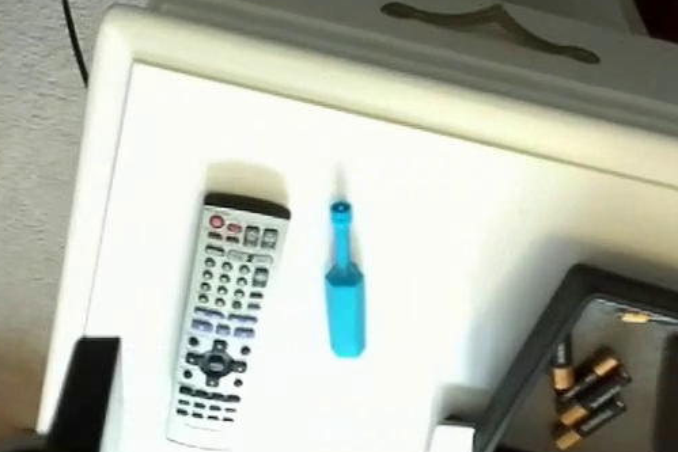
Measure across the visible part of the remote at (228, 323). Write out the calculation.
True size ≈ 4.6 cm
Edge pixels: (182, 314), (257, 329)
Apparent size = √((257 − 182)² + (329 − 314)²) = 76 px
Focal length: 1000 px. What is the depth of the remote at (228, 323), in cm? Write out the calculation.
Distance from the camera = focal length × true size / apparent size = 1000 × 4.6 / 76 = 60.5 cm
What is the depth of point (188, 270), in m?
0.61
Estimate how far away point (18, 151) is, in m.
1.40
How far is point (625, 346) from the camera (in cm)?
58.0
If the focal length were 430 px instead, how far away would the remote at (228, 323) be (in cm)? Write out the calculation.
Distance from the camera = focal length × true size / apparent size = 430 × 4.6 / 76 = 26.0 cm
